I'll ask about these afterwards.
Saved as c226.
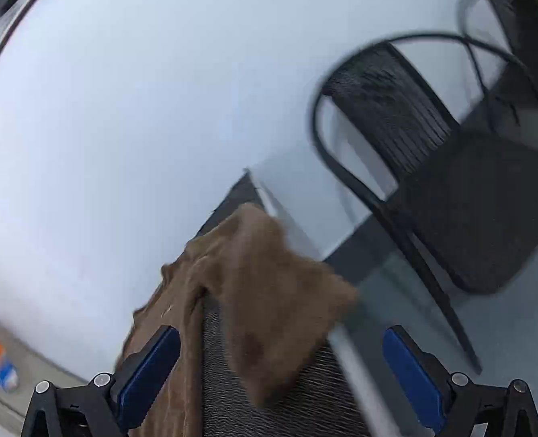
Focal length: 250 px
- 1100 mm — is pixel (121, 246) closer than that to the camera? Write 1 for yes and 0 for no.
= 1
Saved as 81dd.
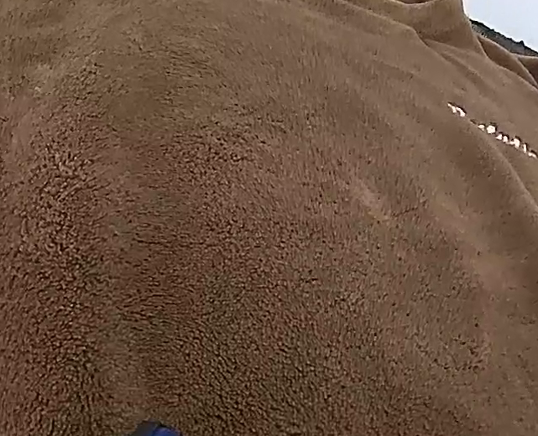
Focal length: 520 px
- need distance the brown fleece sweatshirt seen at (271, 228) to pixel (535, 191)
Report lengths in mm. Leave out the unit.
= 142
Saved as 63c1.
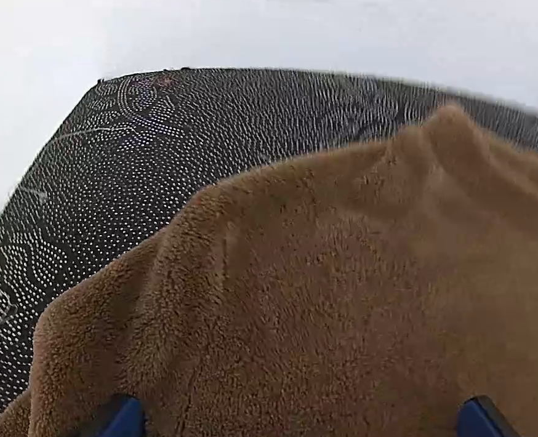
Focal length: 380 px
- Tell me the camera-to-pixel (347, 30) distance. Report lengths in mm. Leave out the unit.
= 259
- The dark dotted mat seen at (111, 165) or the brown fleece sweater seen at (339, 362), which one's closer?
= brown fleece sweater
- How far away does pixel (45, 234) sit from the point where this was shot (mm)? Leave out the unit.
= 160
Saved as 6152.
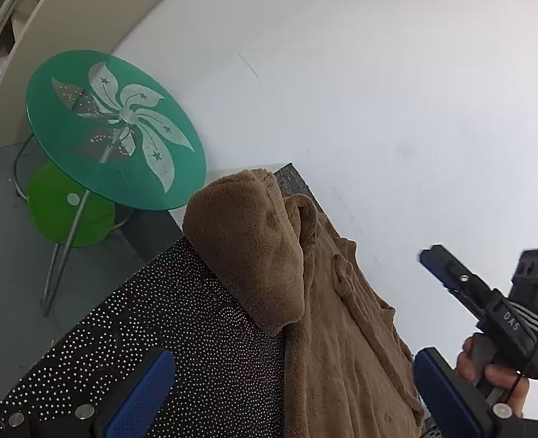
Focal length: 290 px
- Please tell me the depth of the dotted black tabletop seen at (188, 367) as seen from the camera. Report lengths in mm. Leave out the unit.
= 144
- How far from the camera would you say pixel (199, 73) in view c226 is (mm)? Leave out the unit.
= 567
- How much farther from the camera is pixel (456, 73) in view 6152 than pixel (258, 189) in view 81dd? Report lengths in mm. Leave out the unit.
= 399
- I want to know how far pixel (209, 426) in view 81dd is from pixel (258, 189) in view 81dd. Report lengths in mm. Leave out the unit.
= 75
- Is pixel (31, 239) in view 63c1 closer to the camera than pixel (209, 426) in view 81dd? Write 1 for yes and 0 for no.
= 0
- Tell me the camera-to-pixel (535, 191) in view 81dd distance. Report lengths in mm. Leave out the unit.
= 218
